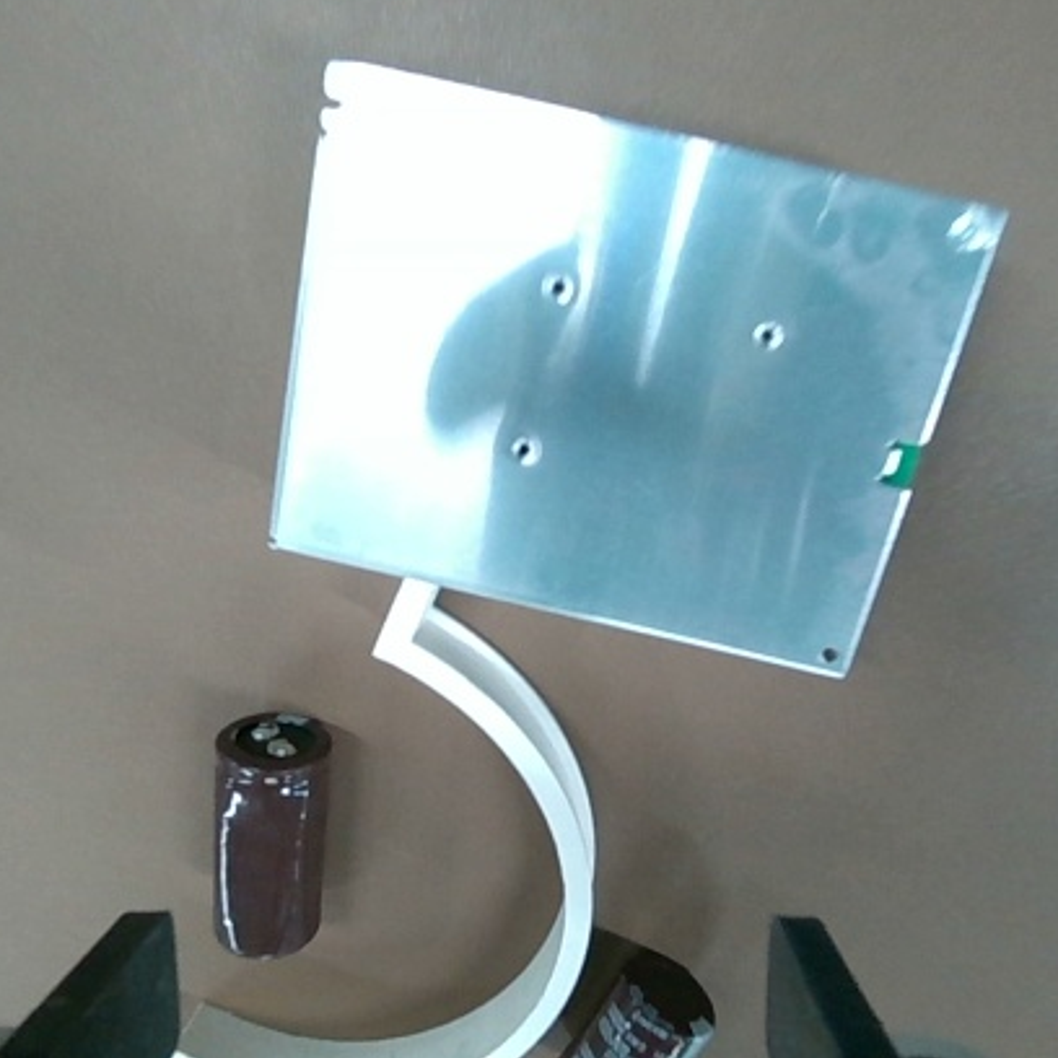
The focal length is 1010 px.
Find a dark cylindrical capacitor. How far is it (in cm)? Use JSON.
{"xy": [270, 755], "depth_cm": 26.1}
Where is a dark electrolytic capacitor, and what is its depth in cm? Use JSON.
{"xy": [649, 1028], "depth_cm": 26.9}
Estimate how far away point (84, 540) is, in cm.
26.6
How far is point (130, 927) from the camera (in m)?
0.143
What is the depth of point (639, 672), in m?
0.264
